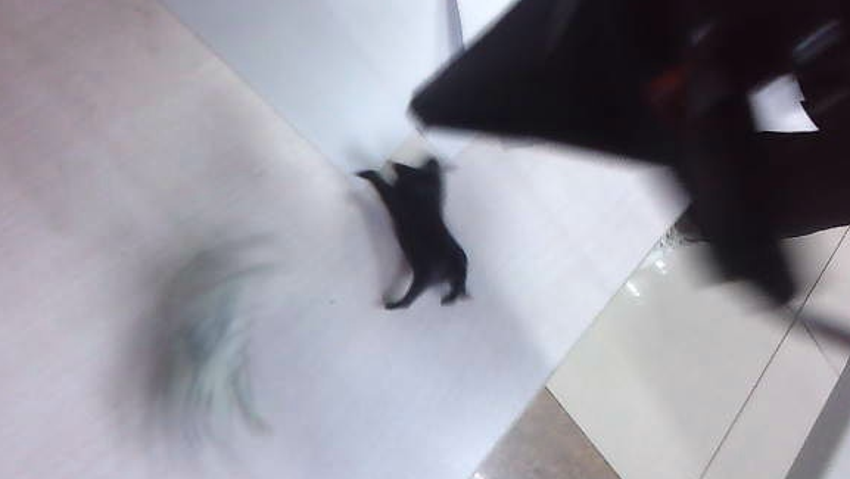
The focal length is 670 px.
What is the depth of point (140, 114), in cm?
22.1
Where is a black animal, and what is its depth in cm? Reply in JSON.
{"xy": [413, 199], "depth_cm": 25.9}
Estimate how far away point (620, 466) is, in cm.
116.7
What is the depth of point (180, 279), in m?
0.217
